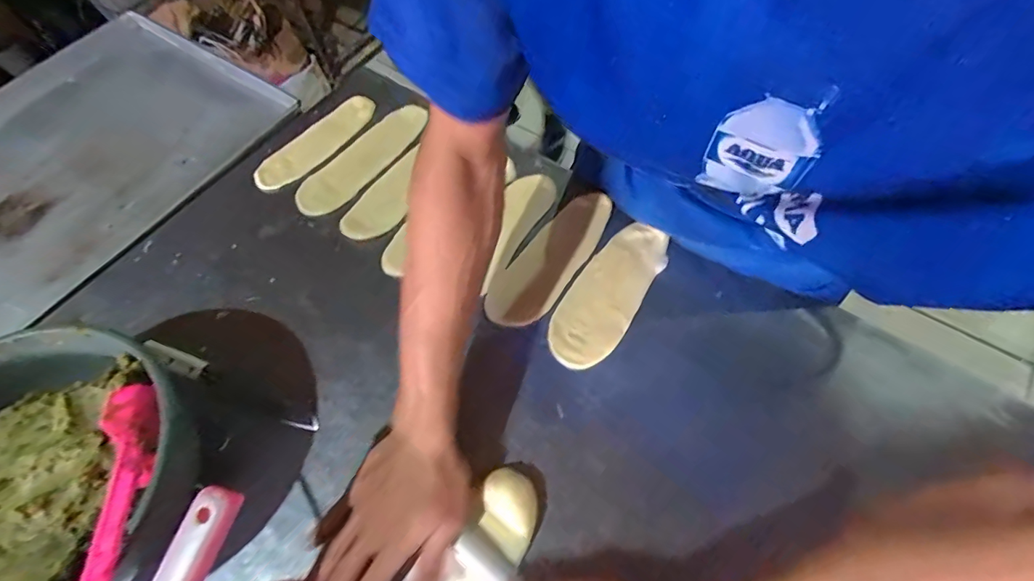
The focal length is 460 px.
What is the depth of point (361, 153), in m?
0.592
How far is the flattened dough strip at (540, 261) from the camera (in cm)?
51.8
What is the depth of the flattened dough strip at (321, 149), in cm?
61.4
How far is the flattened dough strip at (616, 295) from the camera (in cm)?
49.7
